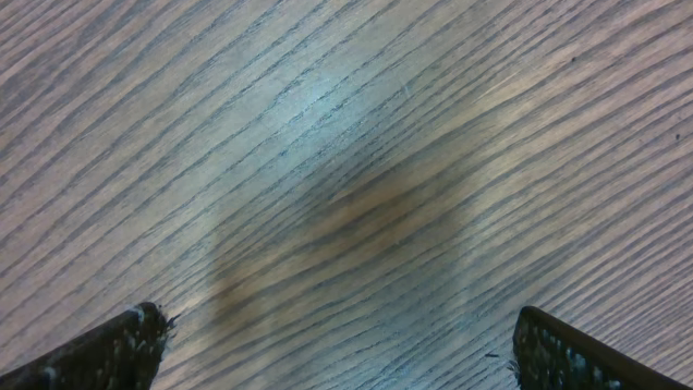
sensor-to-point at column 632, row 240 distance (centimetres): 15.1
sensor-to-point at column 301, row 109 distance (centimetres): 14.8
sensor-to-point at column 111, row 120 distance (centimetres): 14.9
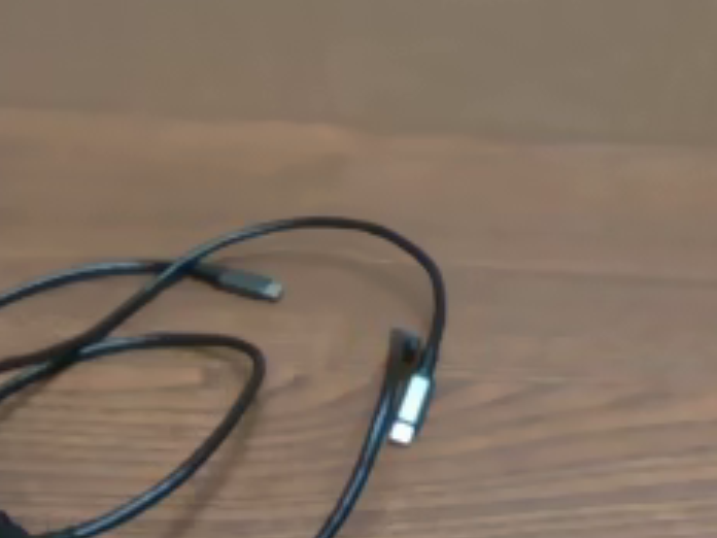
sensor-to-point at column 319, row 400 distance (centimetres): 39.1
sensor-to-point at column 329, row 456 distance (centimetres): 36.3
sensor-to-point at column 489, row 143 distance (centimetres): 60.1
